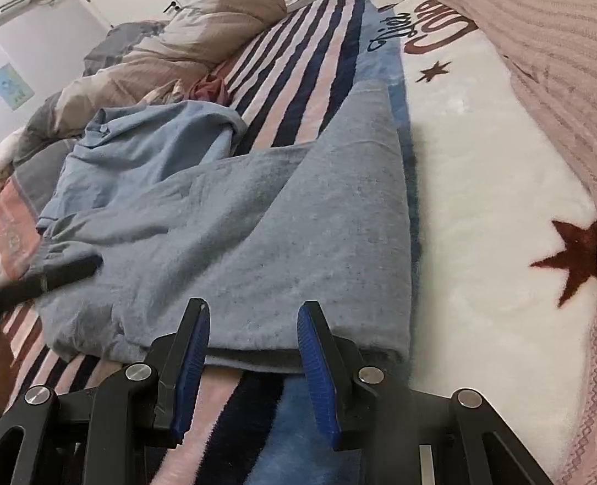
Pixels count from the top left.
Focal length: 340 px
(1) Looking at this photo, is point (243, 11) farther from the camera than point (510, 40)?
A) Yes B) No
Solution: A
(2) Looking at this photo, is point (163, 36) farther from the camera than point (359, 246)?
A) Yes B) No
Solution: A
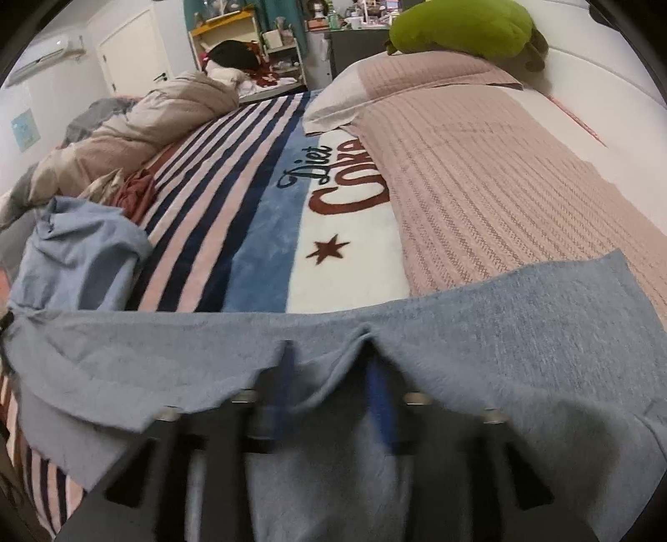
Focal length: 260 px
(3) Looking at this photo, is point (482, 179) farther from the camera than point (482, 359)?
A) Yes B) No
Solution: A
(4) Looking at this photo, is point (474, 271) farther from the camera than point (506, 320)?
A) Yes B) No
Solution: A
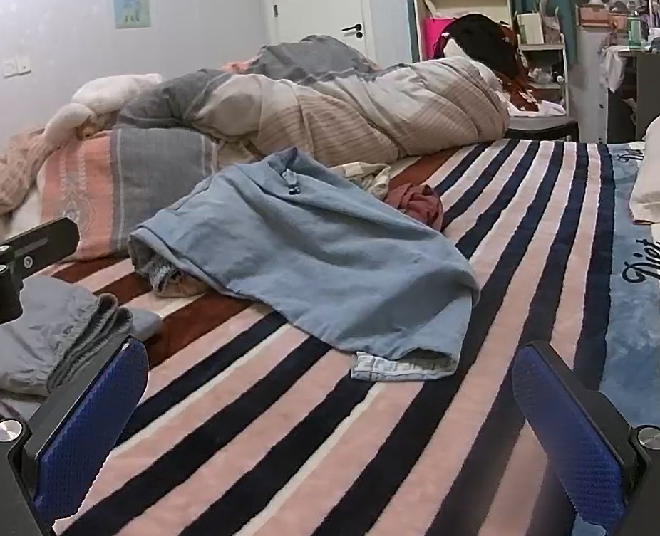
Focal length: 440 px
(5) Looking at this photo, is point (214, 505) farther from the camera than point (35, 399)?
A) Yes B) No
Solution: B
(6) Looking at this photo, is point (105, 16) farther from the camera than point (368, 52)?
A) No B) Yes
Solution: A
